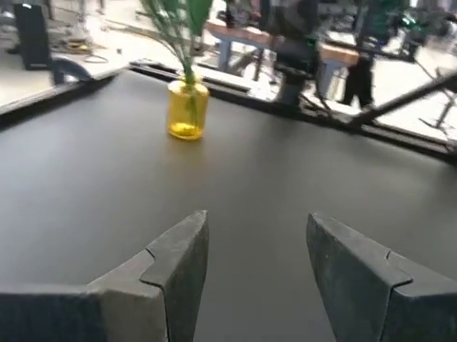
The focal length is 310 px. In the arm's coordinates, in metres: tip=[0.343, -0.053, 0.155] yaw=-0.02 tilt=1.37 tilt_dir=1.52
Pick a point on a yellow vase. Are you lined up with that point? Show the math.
Yellow vase: pixel (188, 110)
Spot straight below the gripper: below the image
Gap right in the image ~ -0.064 m
Gap up in the image ~ 0.373 m
Image right, in the arm's axes = (cos(yaw), sin(yaw)) = (cos(-0.02), sin(-0.02)) = (1.000, -0.020)
Image up, in the arm's axes = (-sin(yaw), cos(yaw)) = (0.020, 1.000)
Move = gap right * image right + gap up * image up = -0.064 * (1.000, -0.020) + 0.373 * (0.020, 1.000) = (-0.057, 0.374) m
Goal = tip + move = (0.343, -0.053) + (-0.057, 0.374) = (0.286, 0.321) m
Length of the move = sqrt((-0.057)**2 + 0.374**2) = 0.378 m
Lined up (within 0.02 m)? 0.378 >= 0.02, so no
